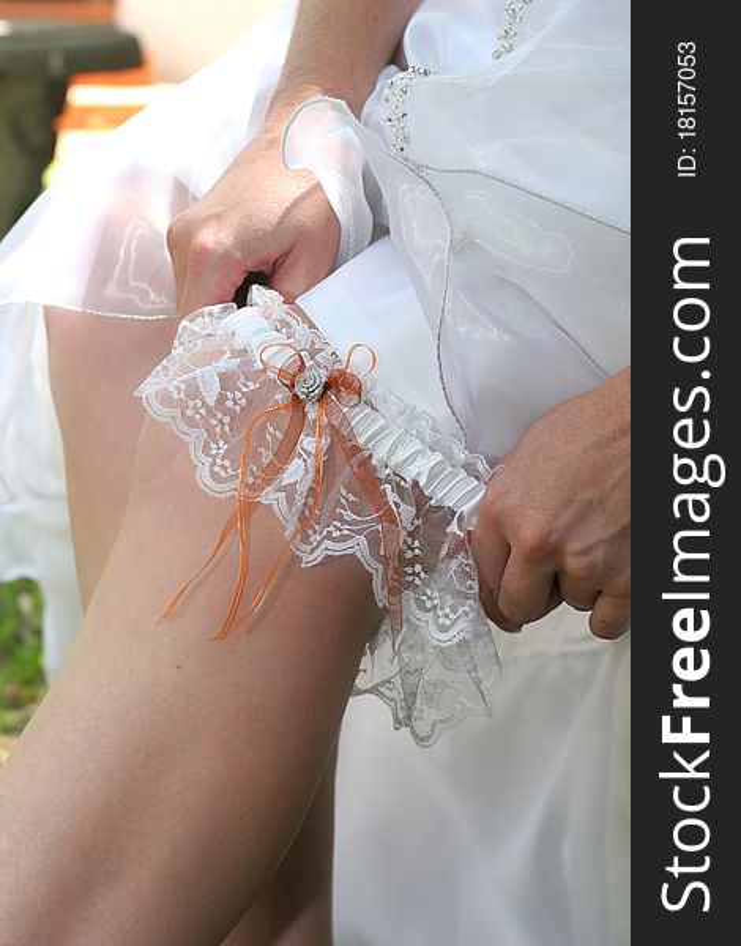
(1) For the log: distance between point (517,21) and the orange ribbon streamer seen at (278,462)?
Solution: That's roughly 0.271 metres.
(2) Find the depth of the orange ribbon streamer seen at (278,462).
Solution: Somewhere near 1.194 metres.
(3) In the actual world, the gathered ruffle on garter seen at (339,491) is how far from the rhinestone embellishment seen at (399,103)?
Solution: Just about 0.203 metres.
